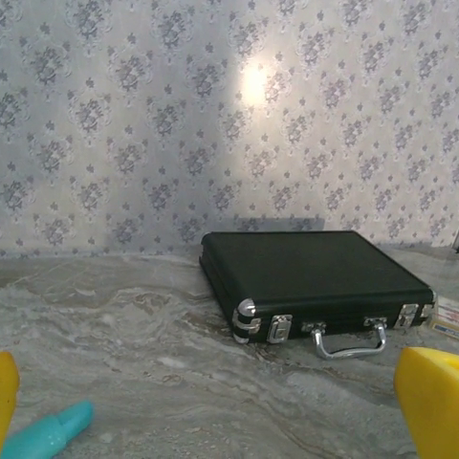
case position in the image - <309, 273>
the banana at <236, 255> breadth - no banana visible
